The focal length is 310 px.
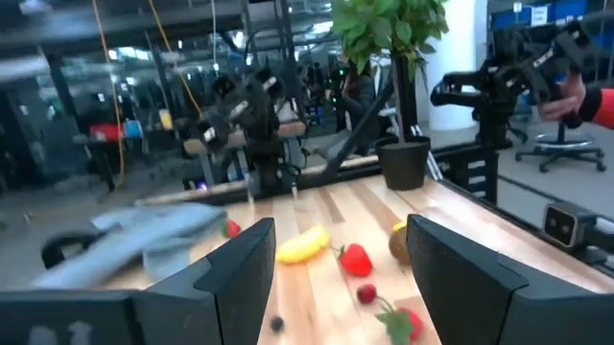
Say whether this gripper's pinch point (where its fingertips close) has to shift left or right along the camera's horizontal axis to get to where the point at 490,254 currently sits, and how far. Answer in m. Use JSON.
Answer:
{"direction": "right", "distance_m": 0.033}

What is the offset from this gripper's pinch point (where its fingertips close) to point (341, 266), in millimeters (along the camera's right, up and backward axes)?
(34, -111, -334)

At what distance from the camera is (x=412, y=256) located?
0.100 metres

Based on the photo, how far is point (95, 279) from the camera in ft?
1.589

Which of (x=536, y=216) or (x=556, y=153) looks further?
(x=556, y=153)

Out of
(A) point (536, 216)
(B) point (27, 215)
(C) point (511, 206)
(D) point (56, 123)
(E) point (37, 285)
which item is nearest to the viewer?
(E) point (37, 285)

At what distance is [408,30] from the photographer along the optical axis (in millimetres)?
569

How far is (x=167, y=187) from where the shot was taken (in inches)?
164.57

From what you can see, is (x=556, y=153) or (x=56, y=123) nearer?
(x=556, y=153)

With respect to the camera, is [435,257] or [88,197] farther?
[88,197]

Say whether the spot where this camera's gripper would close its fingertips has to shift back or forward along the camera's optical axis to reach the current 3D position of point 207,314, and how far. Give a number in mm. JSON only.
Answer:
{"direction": "back", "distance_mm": 55}

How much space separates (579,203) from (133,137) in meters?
5.036

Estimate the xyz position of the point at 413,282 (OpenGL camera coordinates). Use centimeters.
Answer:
(12.9, -13.3, -38.5)

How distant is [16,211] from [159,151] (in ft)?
6.657

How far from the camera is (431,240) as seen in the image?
8.6cm

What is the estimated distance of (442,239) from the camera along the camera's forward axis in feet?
0.274

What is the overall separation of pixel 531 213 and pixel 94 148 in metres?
5.158

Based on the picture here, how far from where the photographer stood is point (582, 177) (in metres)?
2.649

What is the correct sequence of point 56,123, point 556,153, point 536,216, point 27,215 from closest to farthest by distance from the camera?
point 536,216, point 556,153, point 27,215, point 56,123

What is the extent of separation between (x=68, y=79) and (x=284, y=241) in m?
5.142

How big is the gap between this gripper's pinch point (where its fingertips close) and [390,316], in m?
0.234

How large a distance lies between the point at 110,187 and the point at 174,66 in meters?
1.999

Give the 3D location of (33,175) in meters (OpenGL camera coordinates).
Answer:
(-4.095, -0.002, -4.541)

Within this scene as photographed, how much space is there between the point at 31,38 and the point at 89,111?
1.071 m

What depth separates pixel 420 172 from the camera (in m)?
0.683

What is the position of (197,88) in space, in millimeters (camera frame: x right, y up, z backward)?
(-1626, 1253, -4454)

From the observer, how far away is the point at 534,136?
3.398 meters
